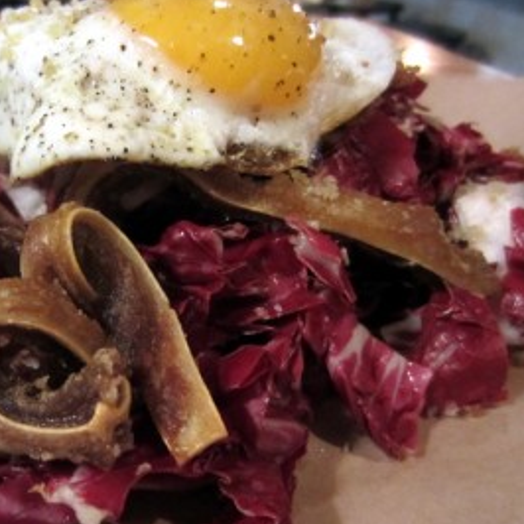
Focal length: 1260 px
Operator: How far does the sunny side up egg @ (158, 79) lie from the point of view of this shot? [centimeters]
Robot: 25.3 cm from the camera.
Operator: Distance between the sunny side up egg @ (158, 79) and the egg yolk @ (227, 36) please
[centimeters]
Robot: About 1.6 cm, straight-line.
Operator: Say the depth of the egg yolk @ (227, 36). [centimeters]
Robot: Maybe 25.2 cm.
